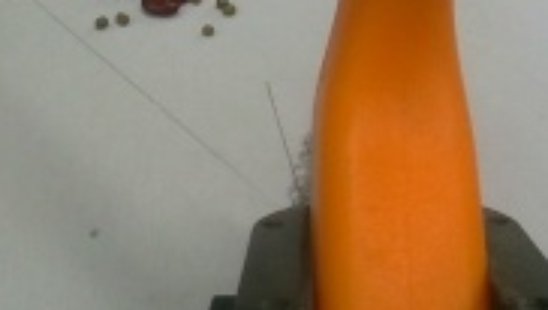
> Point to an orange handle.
(401, 206)
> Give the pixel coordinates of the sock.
Not visible.
